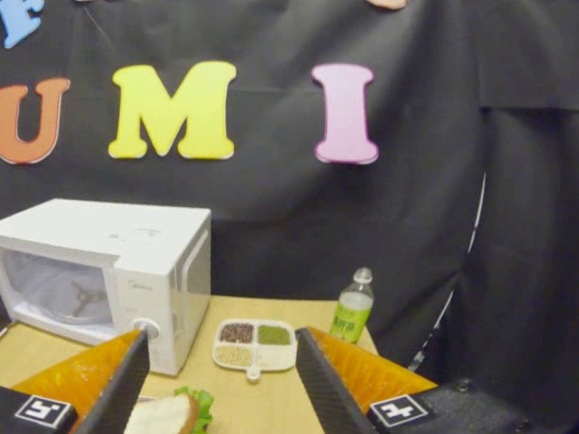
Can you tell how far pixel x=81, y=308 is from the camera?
About 50.8cm
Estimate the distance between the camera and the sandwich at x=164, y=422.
About 23.2cm
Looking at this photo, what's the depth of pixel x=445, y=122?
About 77.9cm
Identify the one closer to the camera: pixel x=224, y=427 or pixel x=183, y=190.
Pixel x=224, y=427
